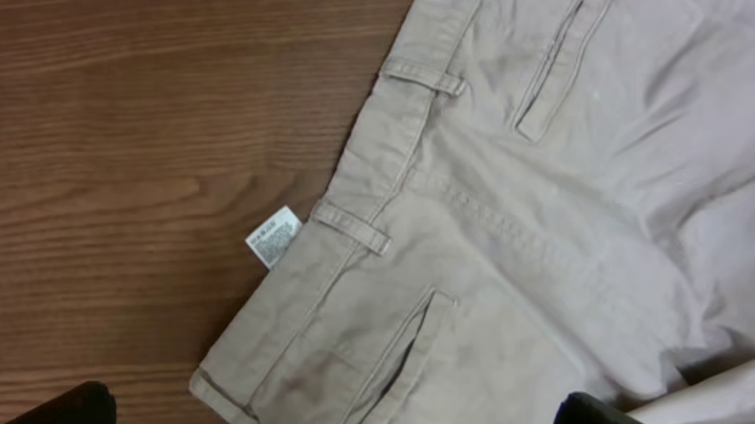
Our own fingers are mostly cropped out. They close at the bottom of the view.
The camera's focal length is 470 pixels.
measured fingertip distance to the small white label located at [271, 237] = 9 in.
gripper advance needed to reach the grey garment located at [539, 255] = 8 in.
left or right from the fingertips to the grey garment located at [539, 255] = Right.
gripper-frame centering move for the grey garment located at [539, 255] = Right 5 in, down 3 in.
